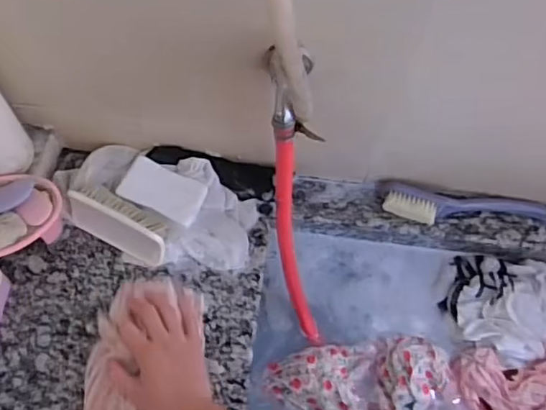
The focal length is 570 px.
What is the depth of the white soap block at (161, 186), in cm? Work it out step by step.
Opposite edges: (126, 173), (201, 208)
True span across the line of sight ~ 11.0 cm
Apparent span = sqrt((201 - 126)**2 + (208 - 173)**2) = 83 px
Distance from the camera = focal length * true span / apparent span = 570 * 11.0 / 83 = 75.5 cm
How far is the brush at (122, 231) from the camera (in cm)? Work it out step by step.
Opposite edges: (68, 191), (166, 253)
True span across the line of sight ~ 14.6 cm
Apparent span = sqrt((166 - 68)**2 + (253 - 191)**2) = 116 px
Distance from the camera = focal length * true span / apparent span = 570 * 14.6 / 116 = 71.7 cm
